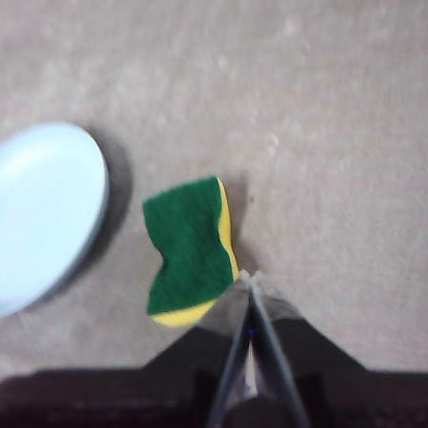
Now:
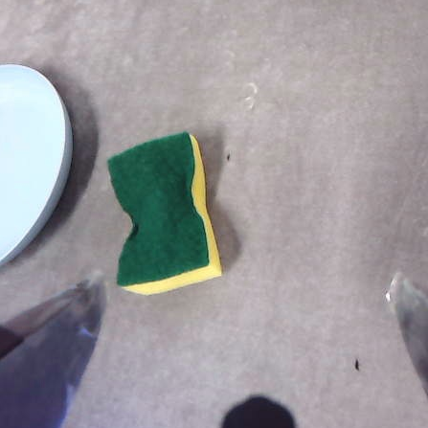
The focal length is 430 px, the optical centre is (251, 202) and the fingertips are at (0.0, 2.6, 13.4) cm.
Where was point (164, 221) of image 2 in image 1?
[193, 255]
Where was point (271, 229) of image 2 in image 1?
[292, 263]
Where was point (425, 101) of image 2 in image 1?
out of view
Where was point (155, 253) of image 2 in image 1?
[184, 284]
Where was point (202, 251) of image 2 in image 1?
[228, 281]
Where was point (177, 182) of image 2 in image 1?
[205, 221]
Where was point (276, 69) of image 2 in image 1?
[294, 124]
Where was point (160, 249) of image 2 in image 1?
[188, 280]
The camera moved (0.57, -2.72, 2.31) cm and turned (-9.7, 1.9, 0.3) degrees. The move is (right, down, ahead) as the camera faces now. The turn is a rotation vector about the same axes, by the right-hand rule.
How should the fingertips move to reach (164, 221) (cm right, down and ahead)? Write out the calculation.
In image 1: (193, 255)
Lens distortion: small
Corrected for the turn = (193, 255) rotated by (9.7, -1.9, -0.3) degrees = (179, 182)
Parallax in y = 182 - 221 = -39 px
Pixels from centre = 182 - 202 = -20 px
Depth = (focal length · move down - pixels from centre · move ahead) / parallax = (430 · (-2.72) - (-20) · 2.31) / (-39) = (-1169.6 - (-46.2)) / (-39) = -1123.4 / (-39) = 28.8 cm
Right of the camera = (x - centre x) · depth / focal length = (164 - 251) · 28.8 / 430 = -5.8 cm
Down from the camera = (y - centre y) · depth / focal length = (221 - 202) · 28.8 / 430 = 1.3 cm
From the fingertips = (right, down, depth) - fingertips = (-5.8, 1.3, 28.8) - (0.0, 2.6, 13.4) = (-5.8, -1.3, 15.4) cm
Between the fingers? no
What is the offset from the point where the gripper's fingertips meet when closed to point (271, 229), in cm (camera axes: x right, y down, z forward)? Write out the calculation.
In image 1: (292, 263)
Lens distortion: small
Corrected for the turn = (292, 263) rotated by (9.7, -1.9, -0.3) degrees = (277, 190)
Parallax in y = 190 - 229 = -39 px
Pixels from centre = 190 - 202 = -12 px
Depth = (focal length · move down - pixels from centre · move ahead) / parallax = (430 · (-2.72) - (-12) · 2.31) / (-39) = (-1169.6 - (-27.72)) / (-39) = -1141.88 / (-39) = 29.3 cm
Right of the camera = (x - centre x) · depth / focal length = (271 - 251) · 29.3 / 430 = 1.4 cm
Down from the camera = (y - centre y) · depth / focal length = (229 - 202) · 29.3 / 430 = 1.8 cm
From the fingertips = (right, down, depth) - fingertips = (1.4, 1.8, 29.3) - (0.0, 2.6, 13.4) = (1.4, -0.8, 15.9) cm
Between the fingers? no
